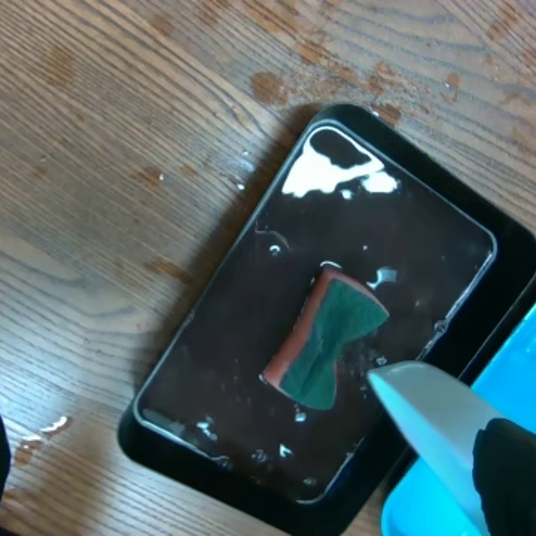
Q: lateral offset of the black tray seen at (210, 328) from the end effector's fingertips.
left 23 millimeters
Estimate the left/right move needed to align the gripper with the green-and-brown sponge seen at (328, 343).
right 59 millimeters
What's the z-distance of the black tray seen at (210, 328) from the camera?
roughly 345 millimeters
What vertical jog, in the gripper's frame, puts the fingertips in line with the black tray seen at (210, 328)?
down 117 millimeters
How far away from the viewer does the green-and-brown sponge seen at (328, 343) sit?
roughly 335 millimeters
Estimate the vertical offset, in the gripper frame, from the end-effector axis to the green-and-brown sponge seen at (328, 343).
down 121 millimeters
